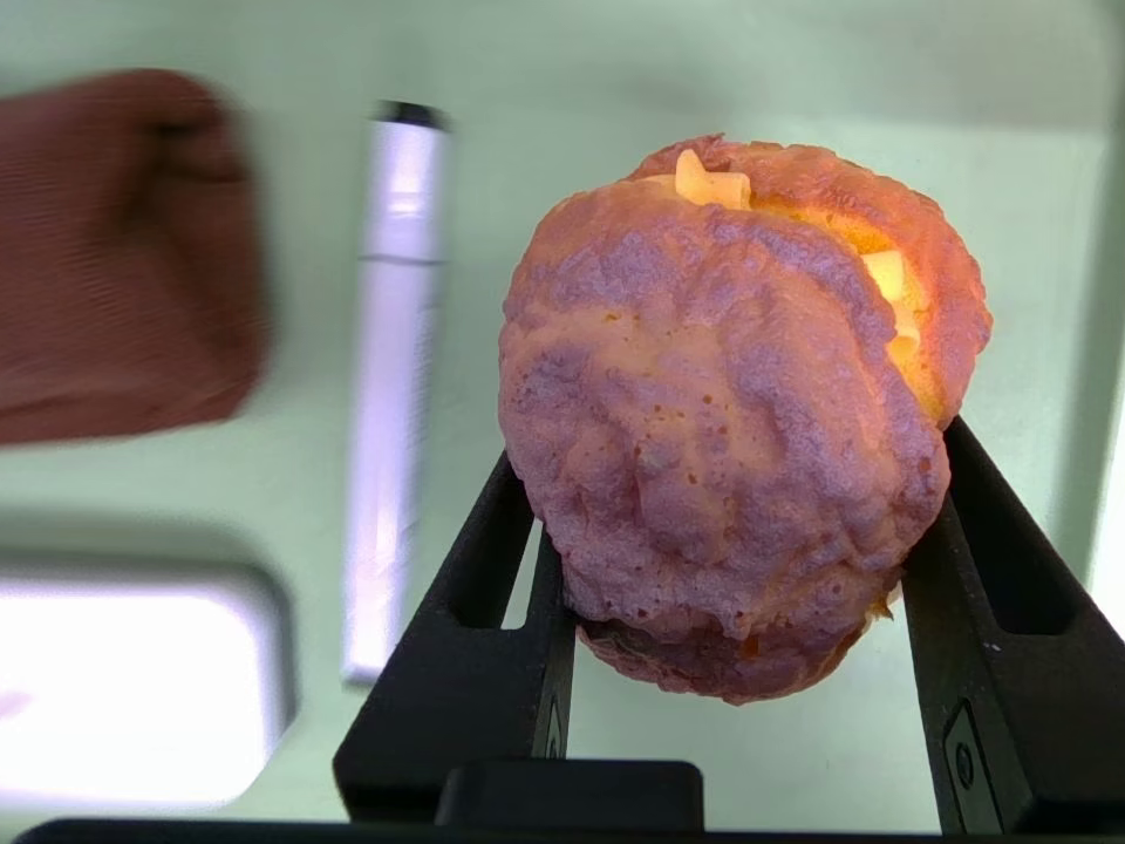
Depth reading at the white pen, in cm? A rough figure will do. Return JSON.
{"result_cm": 18}
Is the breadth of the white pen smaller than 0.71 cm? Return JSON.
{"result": false}
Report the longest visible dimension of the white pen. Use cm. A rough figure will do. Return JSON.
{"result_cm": 15}
